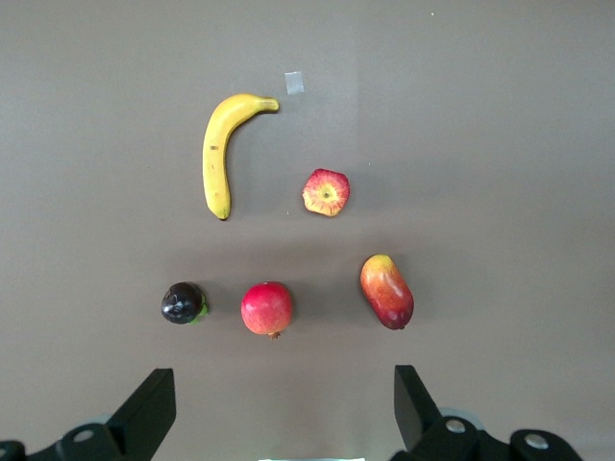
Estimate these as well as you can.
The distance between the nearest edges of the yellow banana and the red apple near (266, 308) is 10.8 centimeters.
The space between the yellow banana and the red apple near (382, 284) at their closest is 21.3 centimeters.
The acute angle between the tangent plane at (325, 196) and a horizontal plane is 5 deg.
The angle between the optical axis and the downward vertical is 11 deg.
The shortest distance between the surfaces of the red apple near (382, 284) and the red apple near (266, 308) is 10.7 centimeters.
